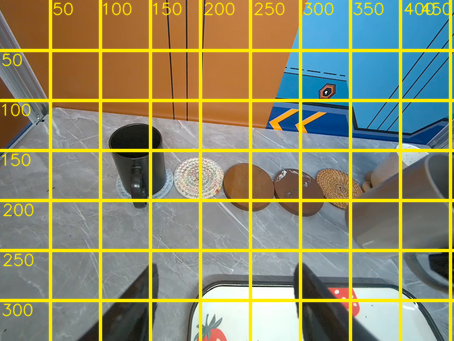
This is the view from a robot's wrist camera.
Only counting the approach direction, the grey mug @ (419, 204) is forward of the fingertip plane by 82 mm.
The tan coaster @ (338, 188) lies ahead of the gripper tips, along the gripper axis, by 310 mm.
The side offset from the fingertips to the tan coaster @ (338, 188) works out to 260 mm right.
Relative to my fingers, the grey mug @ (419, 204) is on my right.
